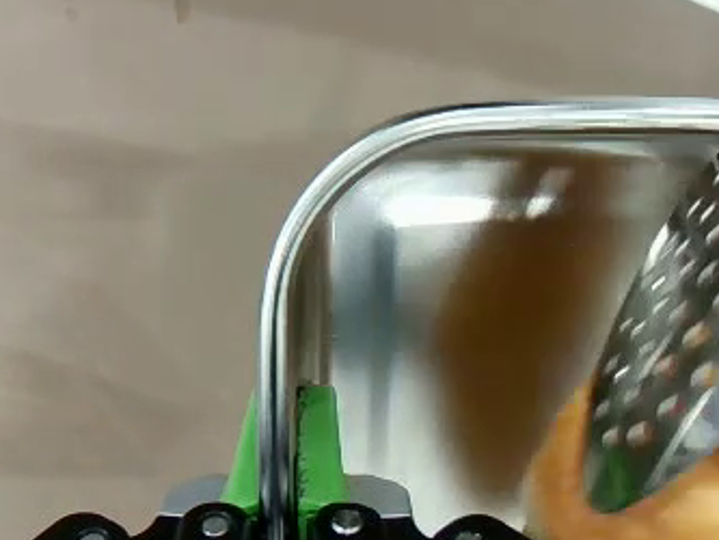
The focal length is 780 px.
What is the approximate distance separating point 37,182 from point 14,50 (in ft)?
0.222

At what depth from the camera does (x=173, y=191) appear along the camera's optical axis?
0.364 metres

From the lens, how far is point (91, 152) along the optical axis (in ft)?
1.172

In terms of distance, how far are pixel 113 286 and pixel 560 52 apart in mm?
251

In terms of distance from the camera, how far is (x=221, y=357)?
373 mm

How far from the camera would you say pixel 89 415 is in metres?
0.369

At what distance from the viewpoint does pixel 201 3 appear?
0.357m

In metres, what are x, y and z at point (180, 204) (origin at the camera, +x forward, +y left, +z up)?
(0.365, 0.085, 0.031)

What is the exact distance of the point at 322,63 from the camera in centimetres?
36.6

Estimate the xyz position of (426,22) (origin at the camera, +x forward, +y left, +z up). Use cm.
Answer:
(37.0, -3.5, 12.0)

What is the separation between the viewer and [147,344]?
36.9cm

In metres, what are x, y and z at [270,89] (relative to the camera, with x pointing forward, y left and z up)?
(0.365, 0.041, 0.086)

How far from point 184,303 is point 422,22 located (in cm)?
17.9

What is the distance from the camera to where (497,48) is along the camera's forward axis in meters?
0.376

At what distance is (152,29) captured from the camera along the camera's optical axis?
1.165 ft

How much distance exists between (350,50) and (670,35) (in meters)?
0.175

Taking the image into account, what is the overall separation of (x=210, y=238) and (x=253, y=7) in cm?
11.4

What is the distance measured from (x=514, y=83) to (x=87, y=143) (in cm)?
21.2
